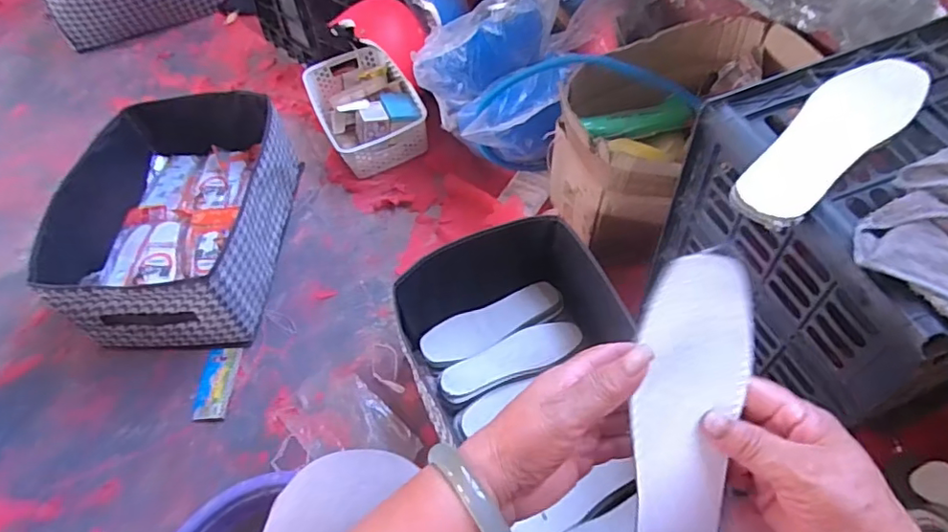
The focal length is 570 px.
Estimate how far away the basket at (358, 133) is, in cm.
121.6
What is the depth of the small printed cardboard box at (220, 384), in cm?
93.1
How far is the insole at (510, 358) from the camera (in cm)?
87.6
